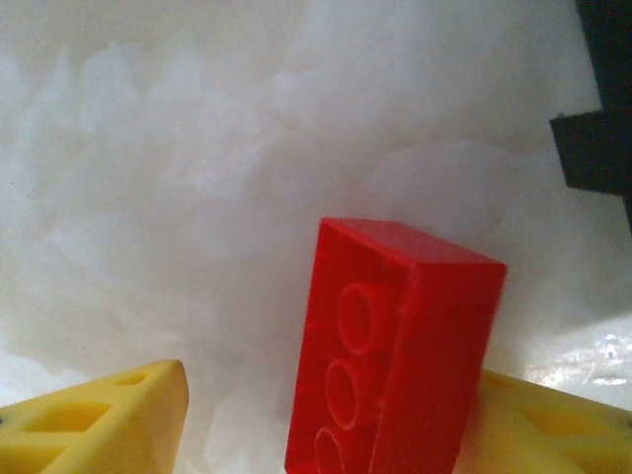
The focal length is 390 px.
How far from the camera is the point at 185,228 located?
0.097 meters

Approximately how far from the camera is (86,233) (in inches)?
4.03

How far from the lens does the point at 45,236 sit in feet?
0.343

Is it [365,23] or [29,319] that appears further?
[29,319]

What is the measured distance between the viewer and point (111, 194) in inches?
3.89

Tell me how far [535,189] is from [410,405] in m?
0.054

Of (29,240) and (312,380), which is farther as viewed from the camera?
(29,240)

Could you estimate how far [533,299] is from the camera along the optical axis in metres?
0.088

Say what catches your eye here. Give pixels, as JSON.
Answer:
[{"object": "red lego", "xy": [395, 345]}]

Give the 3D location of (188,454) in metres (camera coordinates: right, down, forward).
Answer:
(-0.035, 0.063, 0.112)

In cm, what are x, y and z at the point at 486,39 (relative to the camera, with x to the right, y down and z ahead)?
(3.6, -4.1, 7.8)

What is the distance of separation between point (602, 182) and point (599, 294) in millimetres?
33

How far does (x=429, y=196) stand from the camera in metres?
0.086

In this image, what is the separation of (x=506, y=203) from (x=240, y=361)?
0.248 ft

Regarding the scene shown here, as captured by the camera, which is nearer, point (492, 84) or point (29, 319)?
point (492, 84)

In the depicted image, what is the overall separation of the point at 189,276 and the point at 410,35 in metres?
0.076

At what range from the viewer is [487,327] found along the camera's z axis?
2.43 inches

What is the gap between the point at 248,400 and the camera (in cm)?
10.5
